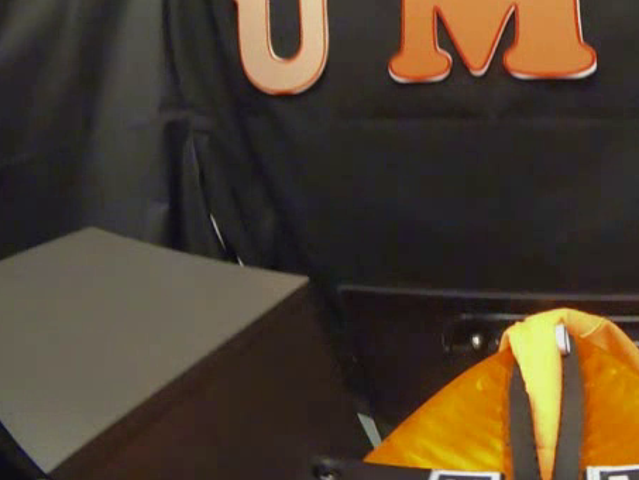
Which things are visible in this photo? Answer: The photo shows a dark backdrop, orange letters, a grey-topped box-like object, and shiny orange material with dark straps.
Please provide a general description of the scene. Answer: The scene is set against a dark, wrinkled, fabric-like backdrop with large orange letters along the top. A box-like shape with a grey upper surface occupies the lower left. Shiny orange material with dark straps appears at the lower right.
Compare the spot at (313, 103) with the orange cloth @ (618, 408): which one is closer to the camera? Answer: The orange cloth @ (618, 408).
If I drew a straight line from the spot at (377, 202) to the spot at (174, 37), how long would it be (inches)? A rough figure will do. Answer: Roughly 30 inches.
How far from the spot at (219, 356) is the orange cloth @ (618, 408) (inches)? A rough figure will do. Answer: Roughly 11 inches.
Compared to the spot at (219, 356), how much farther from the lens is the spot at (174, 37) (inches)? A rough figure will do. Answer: Roughly 30 inches.
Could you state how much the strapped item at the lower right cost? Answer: The cost of that item cannot be determined from the photo.
